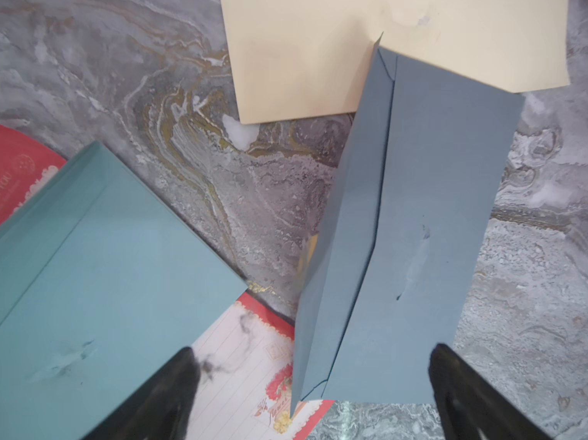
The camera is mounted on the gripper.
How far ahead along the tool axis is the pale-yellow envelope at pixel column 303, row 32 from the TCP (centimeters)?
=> 11.2 centimeters
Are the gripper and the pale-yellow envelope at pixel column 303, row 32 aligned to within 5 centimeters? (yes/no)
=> no
